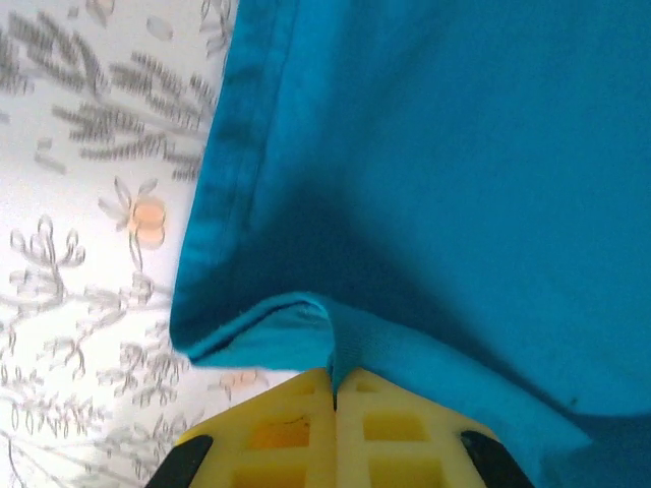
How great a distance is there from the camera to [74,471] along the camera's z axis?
15.5cm

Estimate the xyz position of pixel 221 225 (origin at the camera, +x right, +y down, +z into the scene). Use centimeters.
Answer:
(-4.0, -0.7, 14.8)

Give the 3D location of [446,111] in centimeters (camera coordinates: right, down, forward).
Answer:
(5.0, -5.7, 17.0)

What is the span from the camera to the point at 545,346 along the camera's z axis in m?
0.226

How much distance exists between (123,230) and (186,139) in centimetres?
3.9

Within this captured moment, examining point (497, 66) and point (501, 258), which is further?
point (501, 258)

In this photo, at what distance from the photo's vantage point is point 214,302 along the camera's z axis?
0.505 feet

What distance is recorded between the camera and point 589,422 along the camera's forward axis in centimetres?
25.5

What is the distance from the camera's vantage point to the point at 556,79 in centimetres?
18.4

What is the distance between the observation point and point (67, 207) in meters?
0.132

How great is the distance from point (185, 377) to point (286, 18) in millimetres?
142

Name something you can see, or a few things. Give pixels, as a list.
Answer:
- hem [337,336]

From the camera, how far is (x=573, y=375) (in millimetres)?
238

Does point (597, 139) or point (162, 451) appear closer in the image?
point (162, 451)

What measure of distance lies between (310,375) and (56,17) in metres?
0.129

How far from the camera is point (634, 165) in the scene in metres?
0.211

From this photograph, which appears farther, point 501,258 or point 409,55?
point 501,258

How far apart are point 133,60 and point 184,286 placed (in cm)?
7.9
